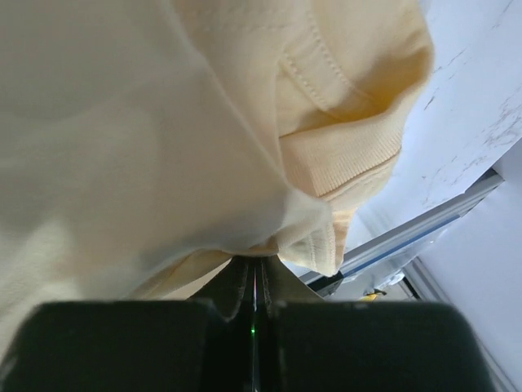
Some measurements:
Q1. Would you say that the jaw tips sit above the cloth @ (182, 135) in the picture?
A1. no

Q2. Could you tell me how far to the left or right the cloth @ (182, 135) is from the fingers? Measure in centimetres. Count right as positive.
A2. -1.7

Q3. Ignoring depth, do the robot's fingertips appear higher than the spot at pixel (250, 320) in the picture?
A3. yes

